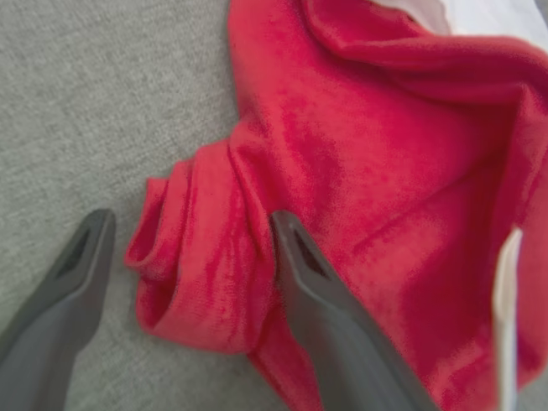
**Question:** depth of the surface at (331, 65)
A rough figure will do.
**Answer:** 12 cm

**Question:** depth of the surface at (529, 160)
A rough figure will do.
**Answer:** 10 cm

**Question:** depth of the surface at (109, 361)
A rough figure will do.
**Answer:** 9 cm

